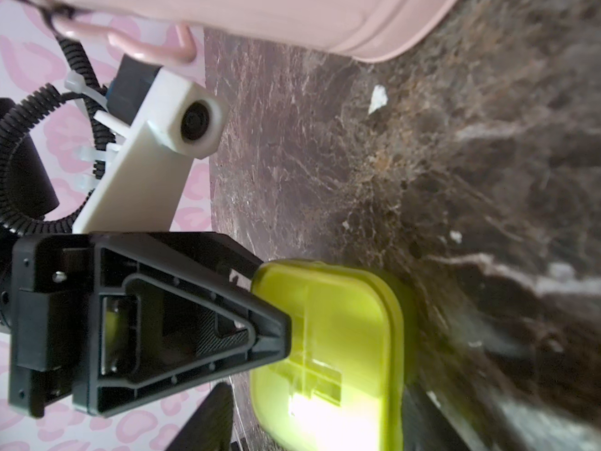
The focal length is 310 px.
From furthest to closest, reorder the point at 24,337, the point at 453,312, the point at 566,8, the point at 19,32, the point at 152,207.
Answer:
the point at 19,32, the point at 152,207, the point at 24,337, the point at 453,312, the point at 566,8

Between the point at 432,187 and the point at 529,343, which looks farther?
the point at 432,187

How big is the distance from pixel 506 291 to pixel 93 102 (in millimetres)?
198

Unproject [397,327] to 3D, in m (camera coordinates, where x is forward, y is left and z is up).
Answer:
(0.096, -0.031, -0.030)

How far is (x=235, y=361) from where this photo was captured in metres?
0.119

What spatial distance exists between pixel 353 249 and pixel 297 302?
0.034m

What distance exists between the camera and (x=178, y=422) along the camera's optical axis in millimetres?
660

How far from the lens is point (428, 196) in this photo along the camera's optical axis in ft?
0.314

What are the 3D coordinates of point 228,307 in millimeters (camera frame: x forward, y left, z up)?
(120, 28, -30)

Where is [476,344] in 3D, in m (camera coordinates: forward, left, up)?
(0.085, -0.050, -0.032)

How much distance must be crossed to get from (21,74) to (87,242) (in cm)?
41.8

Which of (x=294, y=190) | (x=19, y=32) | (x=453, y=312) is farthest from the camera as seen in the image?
(x=19, y=32)

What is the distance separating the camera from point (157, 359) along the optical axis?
13.0cm

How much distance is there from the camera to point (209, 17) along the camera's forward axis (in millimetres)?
78

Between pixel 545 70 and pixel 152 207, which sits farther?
pixel 152 207

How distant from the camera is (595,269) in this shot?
0.059 metres

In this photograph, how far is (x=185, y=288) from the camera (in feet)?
0.395

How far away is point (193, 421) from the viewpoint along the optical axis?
7.7 centimetres

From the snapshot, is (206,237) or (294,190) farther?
(294,190)

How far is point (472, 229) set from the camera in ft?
0.273

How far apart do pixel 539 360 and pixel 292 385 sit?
8.5 cm

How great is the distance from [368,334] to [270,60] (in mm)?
176

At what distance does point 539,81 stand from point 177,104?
0.431 ft
